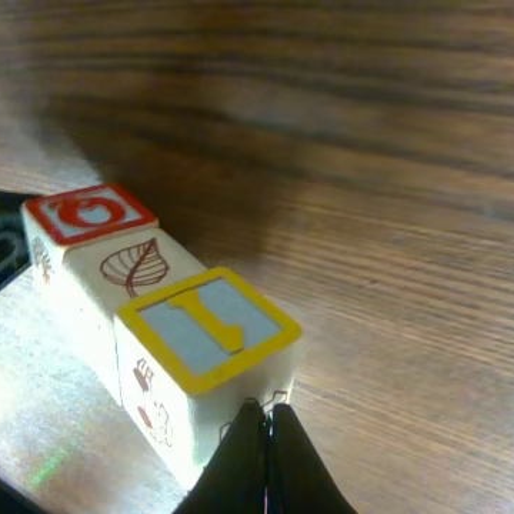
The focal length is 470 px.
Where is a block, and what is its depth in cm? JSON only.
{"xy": [207, 351], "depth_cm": 8.6}
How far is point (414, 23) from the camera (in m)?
0.09
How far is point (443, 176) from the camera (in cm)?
9.9
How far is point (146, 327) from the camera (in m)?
0.09
